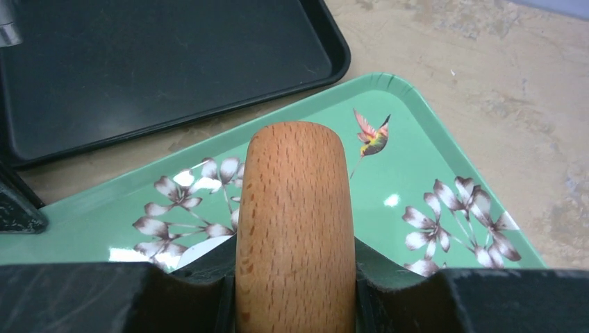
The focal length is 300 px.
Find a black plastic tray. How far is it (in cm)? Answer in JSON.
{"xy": [126, 67], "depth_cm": 30.2}
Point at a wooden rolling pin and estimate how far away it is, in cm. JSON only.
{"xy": [295, 265], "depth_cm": 7.6}
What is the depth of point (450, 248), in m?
0.27
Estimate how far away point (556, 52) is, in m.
0.38
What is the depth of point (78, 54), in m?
0.30
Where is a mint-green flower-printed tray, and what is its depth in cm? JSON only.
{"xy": [156, 216], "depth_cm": 25.4}
